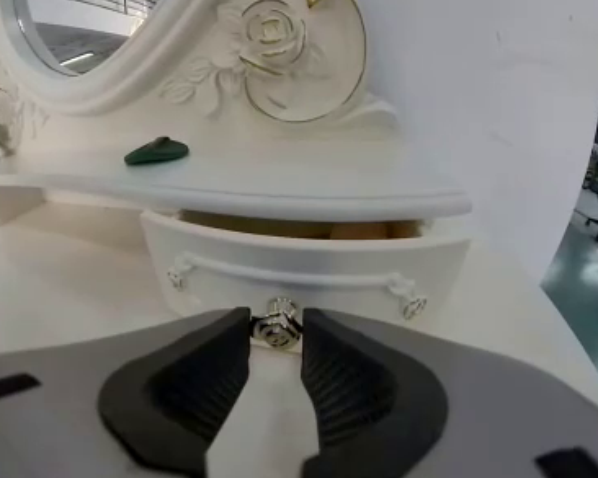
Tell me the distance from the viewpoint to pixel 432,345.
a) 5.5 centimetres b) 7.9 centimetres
b
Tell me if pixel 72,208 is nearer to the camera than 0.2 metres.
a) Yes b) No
b
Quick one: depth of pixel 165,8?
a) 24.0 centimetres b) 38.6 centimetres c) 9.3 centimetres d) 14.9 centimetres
d
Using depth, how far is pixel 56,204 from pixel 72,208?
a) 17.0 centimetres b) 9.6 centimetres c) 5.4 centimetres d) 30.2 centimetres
c
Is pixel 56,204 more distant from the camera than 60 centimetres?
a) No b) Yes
a
